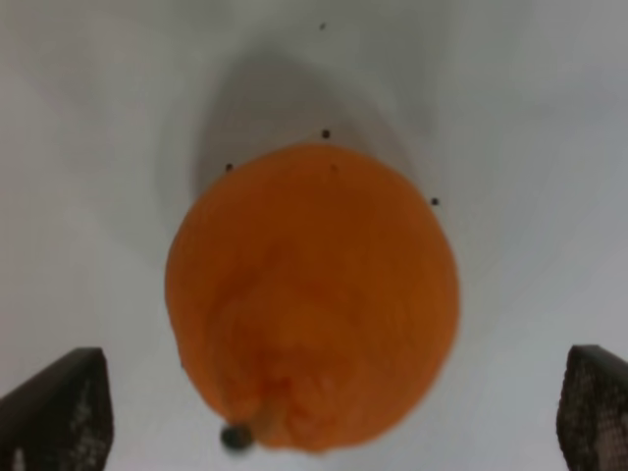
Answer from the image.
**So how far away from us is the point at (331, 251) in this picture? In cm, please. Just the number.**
14.0

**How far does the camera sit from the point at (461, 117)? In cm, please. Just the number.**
18.6

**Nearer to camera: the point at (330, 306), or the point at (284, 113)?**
point at (330, 306)

